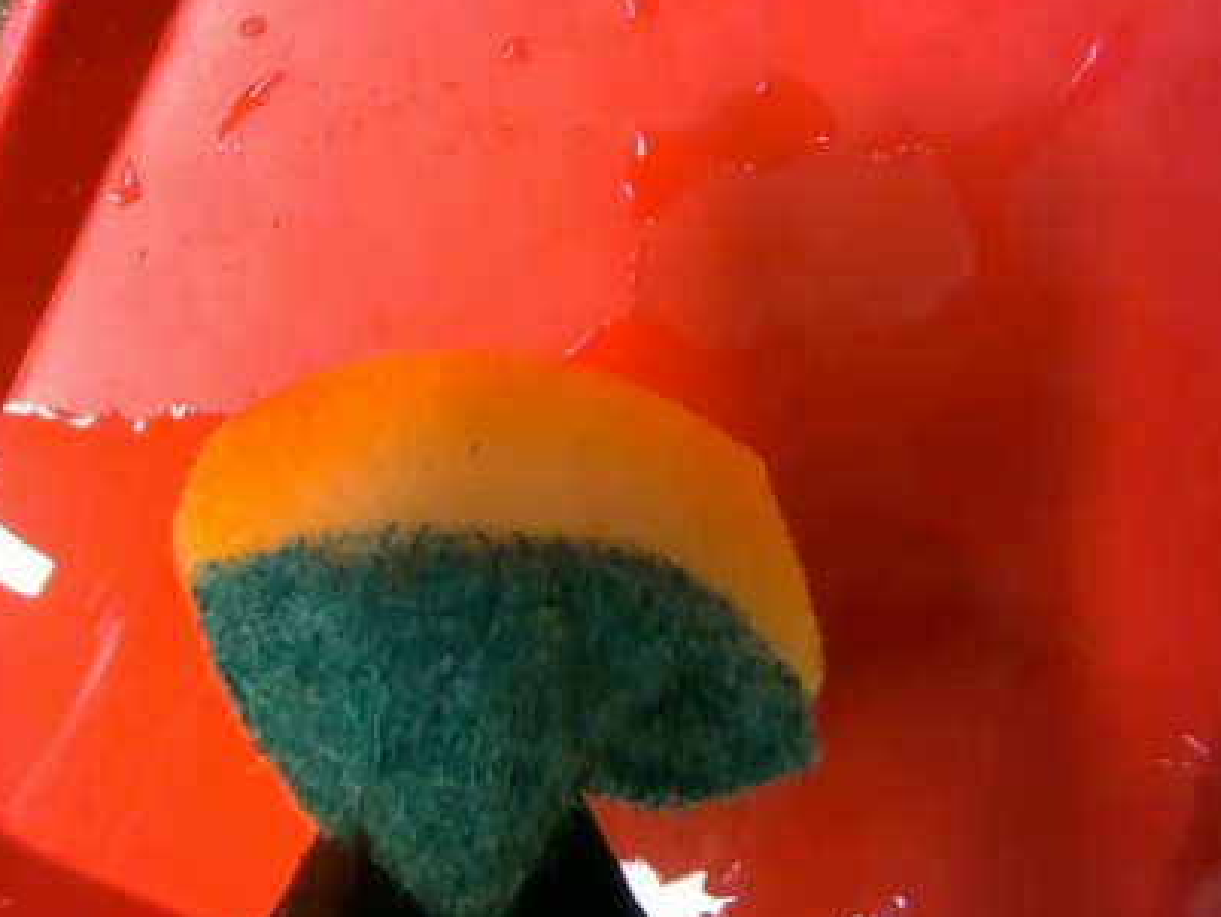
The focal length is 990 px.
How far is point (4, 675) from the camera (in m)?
0.164
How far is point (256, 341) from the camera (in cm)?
14.6
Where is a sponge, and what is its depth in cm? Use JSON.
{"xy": [487, 554], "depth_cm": 6.9}
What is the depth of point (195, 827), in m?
0.174
